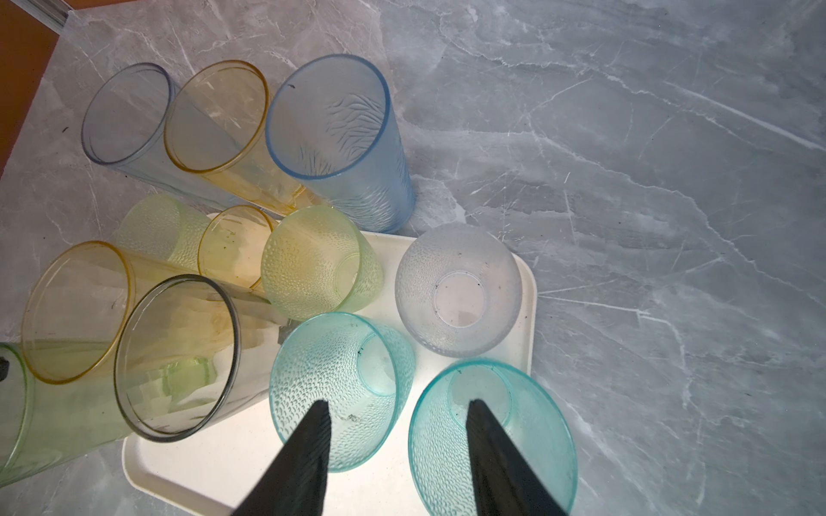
**Question:** Sideways distance, fingertips to the dimpled teal tumbler @ (543, 425), in cm?
**Answer:** 7.0 right

**Question:** Needed: the hand-frame displacement taking the fingertips to the tray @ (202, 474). [cm]
**Answer:** 19.6 left / 22.7 down / 10.2 forward

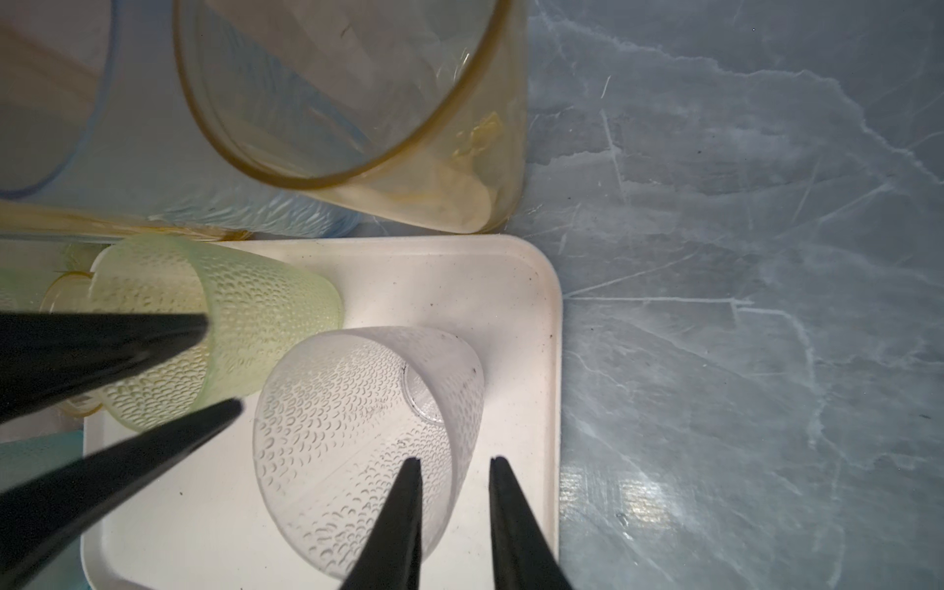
**Question:** Sideways distance, fingertips to the tray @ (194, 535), in cm?
**Answer:** 20.4 left

**Question:** Needed: the hand-frame displacement taking the fingertips to the tall dimpled green tumbler. [cm]
**Answer:** 8.7 left / 1.3 up / 7.1 forward

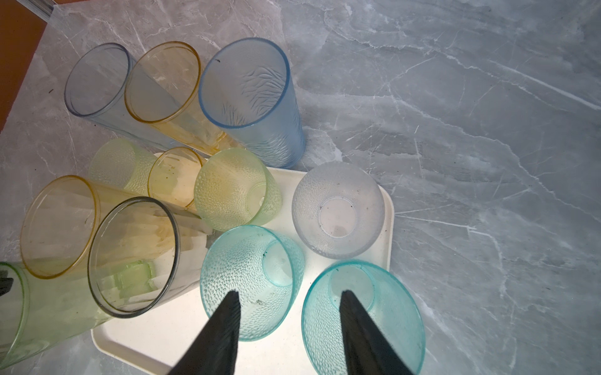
**Question:** Sideways distance, fingertips to the dimpled teal tumbler @ (324, 354), in cm?
**Answer:** 2.3 right

**Question:** Needed: the hand-frame displacement taking the fingertips to the tray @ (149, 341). [cm]
**Answer:** 19.4 left / 22.4 down / 10.4 forward

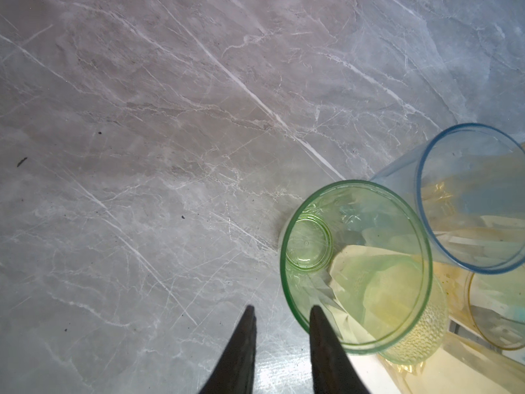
**Question:** Sideways distance, fingertips to the tall blue tumbler @ (493, 235), in cm?
**Answer:** 14.0 right

